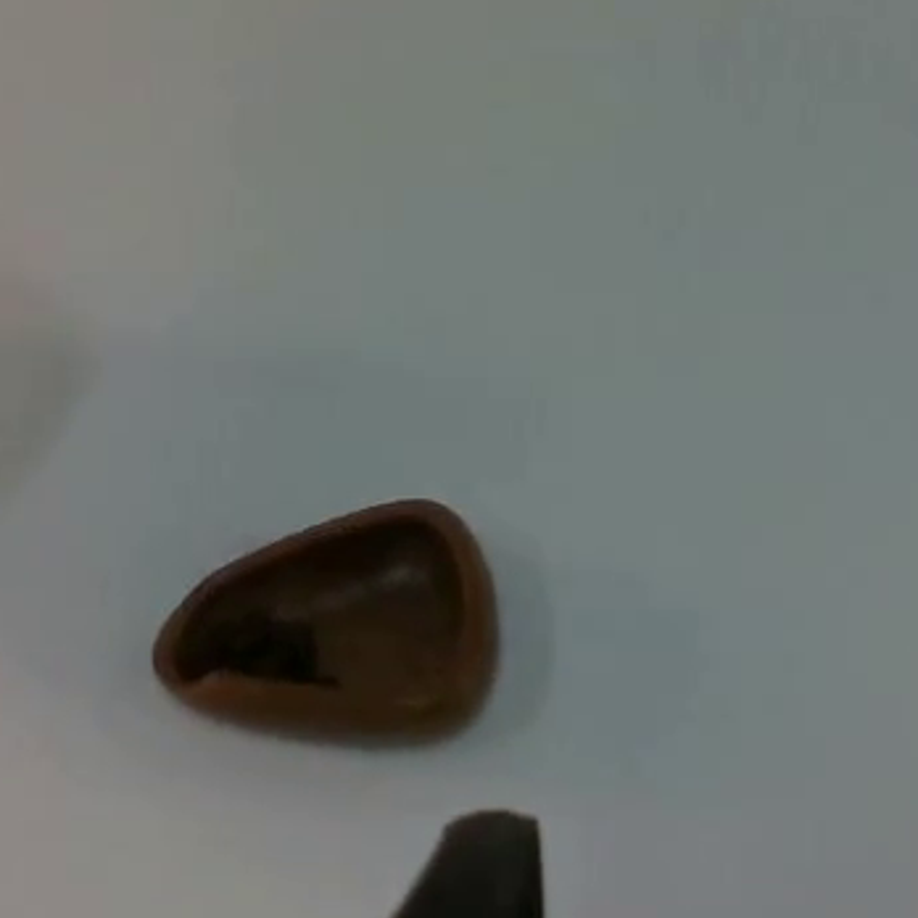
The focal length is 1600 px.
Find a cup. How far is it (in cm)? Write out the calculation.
Position in the image: (333, 621)
Endpoints: (167, 621), (497, 621)
Size in the image = 497 - 167 = 330 px
Actual size ≈ 9.4 cm
Depth = focal length · actual size / size in the image = 1600 · 9.4 / 330 = 45.6 cm
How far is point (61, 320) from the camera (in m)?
0.561
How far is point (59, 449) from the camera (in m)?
0.521
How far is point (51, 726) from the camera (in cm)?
45.3
